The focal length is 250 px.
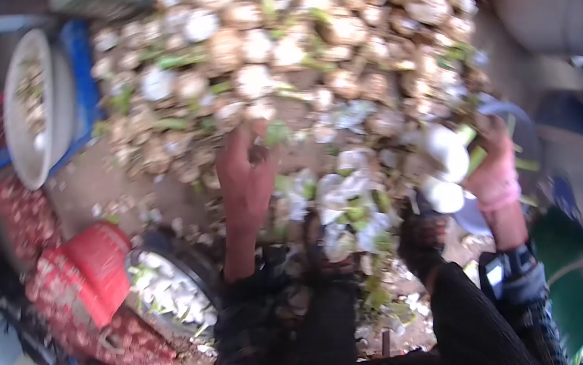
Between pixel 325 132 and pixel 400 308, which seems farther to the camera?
pixel 400 308

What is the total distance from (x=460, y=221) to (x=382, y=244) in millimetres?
154

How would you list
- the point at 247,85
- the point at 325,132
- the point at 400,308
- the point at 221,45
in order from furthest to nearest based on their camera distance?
1. the point at 400,308
2. the point at 325,132
3. the point at 247,85
4. the point at 221,45

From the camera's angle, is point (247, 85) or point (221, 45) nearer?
point (221, 45)

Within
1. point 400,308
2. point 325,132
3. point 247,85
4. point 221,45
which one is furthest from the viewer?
point 400,308

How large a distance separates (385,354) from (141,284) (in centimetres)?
64.3

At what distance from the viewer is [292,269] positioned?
50.1 cm

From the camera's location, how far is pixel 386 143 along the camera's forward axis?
0.393 m

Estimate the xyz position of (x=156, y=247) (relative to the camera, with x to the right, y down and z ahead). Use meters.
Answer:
(-0.301, 0.146, 0.483)

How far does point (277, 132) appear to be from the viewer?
42.9cm

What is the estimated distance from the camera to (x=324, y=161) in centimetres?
43.0

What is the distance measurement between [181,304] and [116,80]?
0.520 meters

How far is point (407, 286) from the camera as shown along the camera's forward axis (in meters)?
0.513

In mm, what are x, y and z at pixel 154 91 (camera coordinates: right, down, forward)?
(-200, -131, 305)

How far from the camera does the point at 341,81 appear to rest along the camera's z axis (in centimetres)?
34.1

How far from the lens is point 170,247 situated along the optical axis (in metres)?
0.484

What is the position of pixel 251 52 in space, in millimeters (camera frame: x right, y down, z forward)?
(-51, -166, 286)

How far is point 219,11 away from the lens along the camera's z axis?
22.9cm

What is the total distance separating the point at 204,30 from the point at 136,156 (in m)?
0.293

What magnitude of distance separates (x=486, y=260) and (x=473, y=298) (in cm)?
4.8

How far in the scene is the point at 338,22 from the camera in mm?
285

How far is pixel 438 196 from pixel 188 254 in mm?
493
